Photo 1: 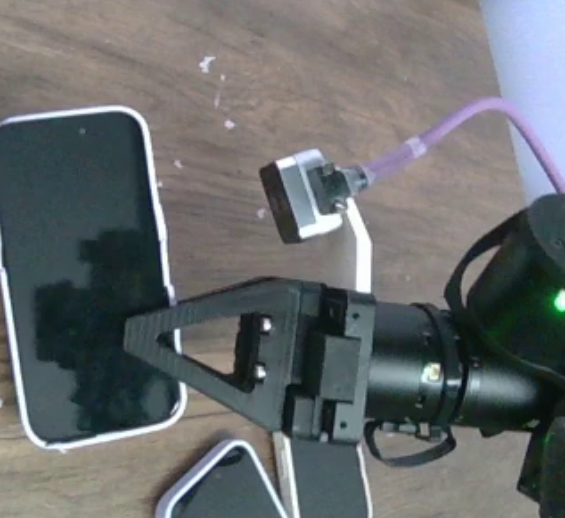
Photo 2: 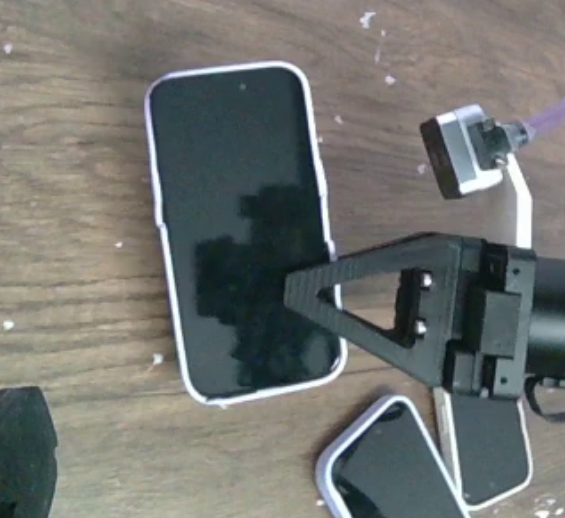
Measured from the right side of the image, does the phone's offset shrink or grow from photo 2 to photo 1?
Grow
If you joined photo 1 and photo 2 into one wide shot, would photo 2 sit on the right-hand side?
No
